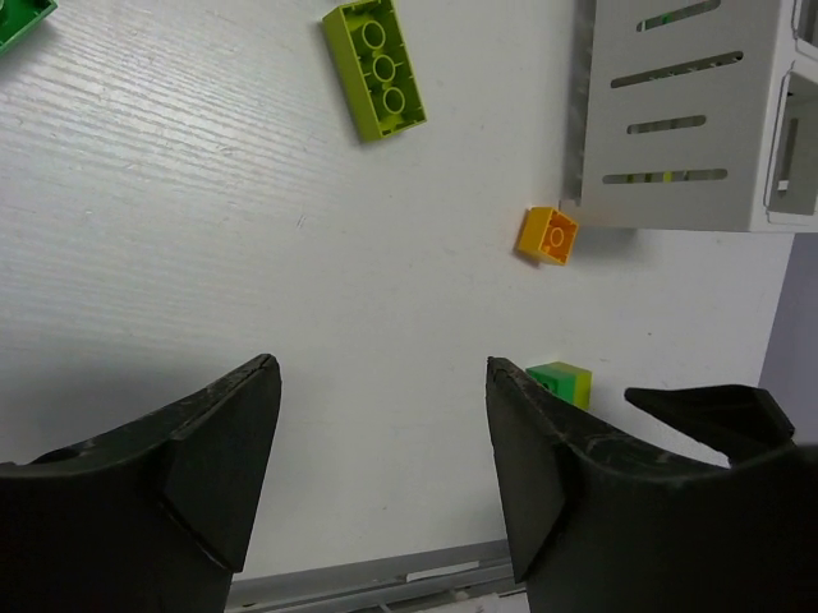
Depth-wise, along the approach, the green brick @ [362, 31] lies in front of the fingers by 17.9 centimeters.
I need to move sideways to line up with the green brick @ [362, 31], and the move is 1.4 centimeters left.
